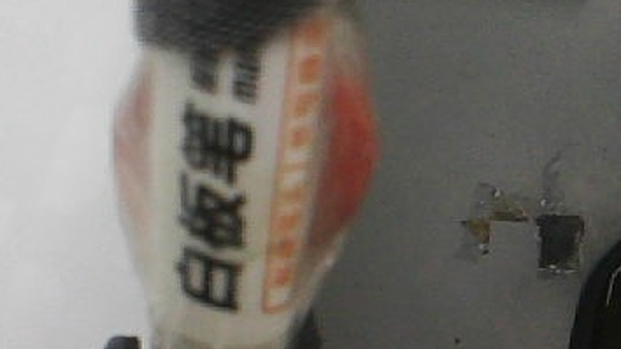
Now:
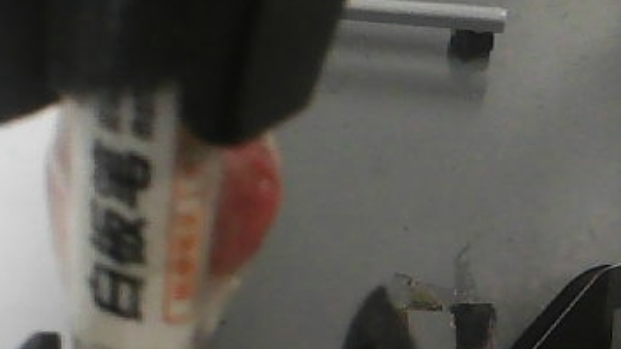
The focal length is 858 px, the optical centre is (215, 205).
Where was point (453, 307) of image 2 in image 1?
[539, 219]
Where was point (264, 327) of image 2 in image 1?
hidden
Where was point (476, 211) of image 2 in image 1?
[571, 118]
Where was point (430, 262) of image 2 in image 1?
[518, 171]
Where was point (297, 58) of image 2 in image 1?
on the gripper
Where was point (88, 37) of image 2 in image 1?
on the gripper
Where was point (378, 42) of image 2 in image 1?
out of view
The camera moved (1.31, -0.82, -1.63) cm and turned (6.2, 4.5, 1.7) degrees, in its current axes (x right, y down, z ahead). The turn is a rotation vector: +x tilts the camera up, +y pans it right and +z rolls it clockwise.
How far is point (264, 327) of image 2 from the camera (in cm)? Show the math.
In image 1: hidden, so can't triangulate
Depth ≈ 109.5 cm
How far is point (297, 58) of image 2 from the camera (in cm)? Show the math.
In image 1: it moves with the camera, so can't triangulate
Depth ≈ 7.2 cm
